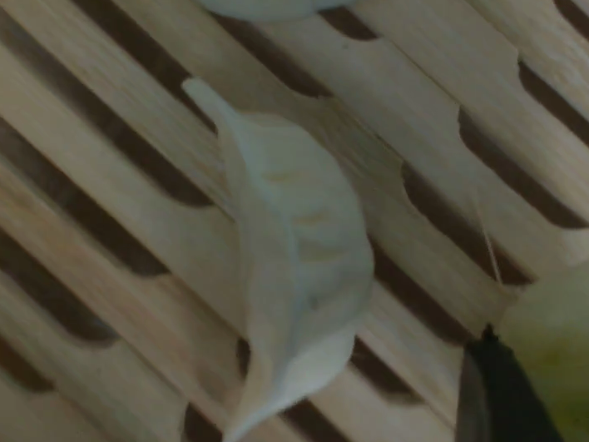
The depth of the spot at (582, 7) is 14 cm.
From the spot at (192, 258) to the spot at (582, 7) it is 8 cm.
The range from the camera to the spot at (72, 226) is 14 cm.
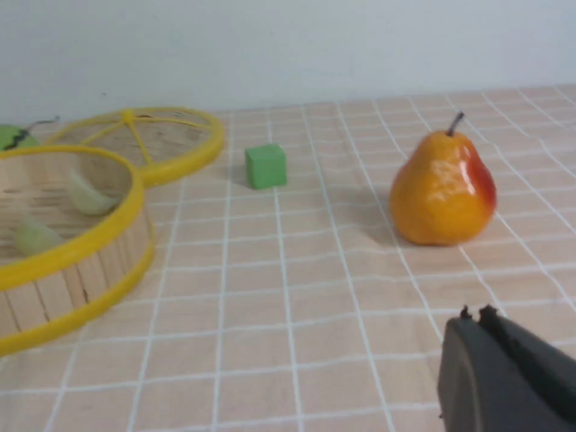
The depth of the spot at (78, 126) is 67 cm.
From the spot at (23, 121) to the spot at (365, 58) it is 49 cm.
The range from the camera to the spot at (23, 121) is 77 cm.
